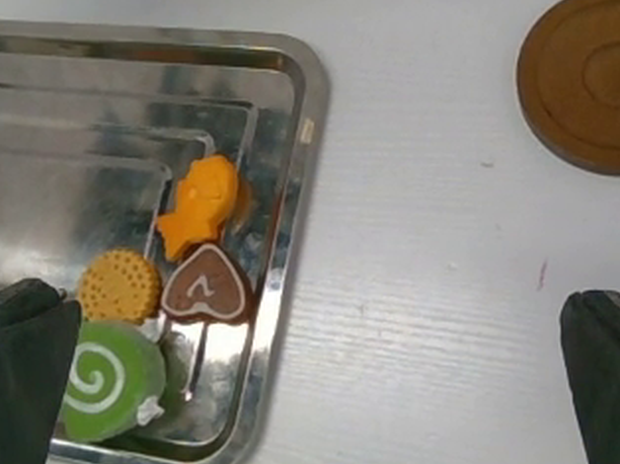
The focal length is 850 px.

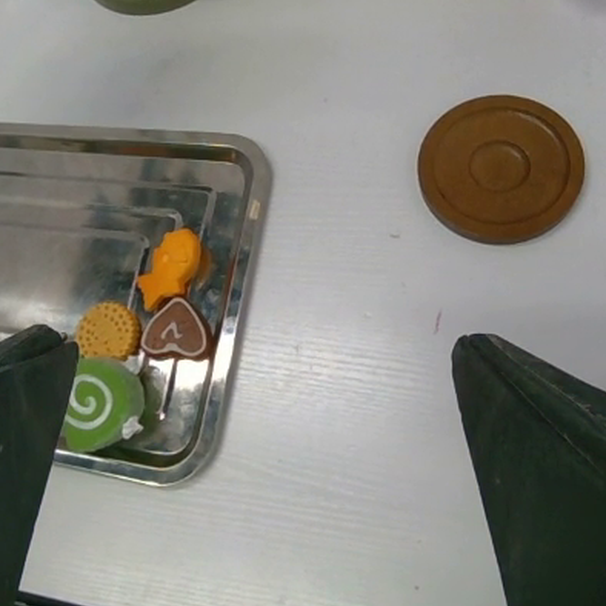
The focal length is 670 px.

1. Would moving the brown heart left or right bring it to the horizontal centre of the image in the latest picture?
Right
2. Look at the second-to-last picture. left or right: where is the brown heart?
Left
